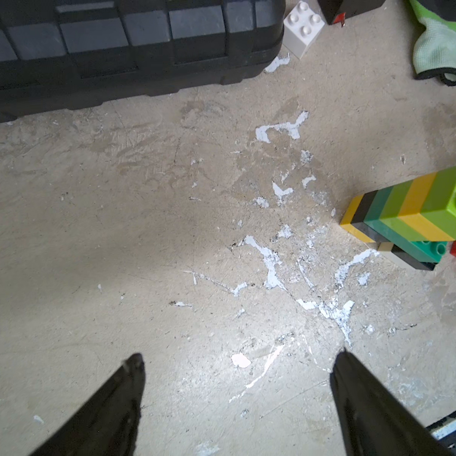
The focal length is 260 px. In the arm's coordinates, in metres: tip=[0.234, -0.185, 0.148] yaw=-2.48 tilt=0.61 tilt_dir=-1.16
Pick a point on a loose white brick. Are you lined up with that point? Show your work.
Loose white brick: pixel (304, 27)
Spot straight below the gripper: (218, 302)
Gap right in the picture ≈ 0.077 m
Gap up in the picture ≈ 0.243 m
Picture right, in the arm's axes = (cos(yaw), sin(yaw)) = (cos(-2.48), sin(-2.48)) = (-0.789, -0.614)
Picture up, in the arm's axes = (-sin(yaw), cos(yaw)) = (0.614, -0.789)
Move = gap right * picture right + gap up * picture up = 0.077 * (-0.789, -0.614) + 0.243 * (0.614, -0.789) = (0.088, -0.239) m
Target = tip + move = (0.234, -0.185) + (0.088, -0.239) = (0.322, -0.424) m
Distance to move = sqrt(0.088^2 + (-0.239)^2) = 0.255 m
Lined up (within 0.02 m)? 0.255 >= 0.02, so no
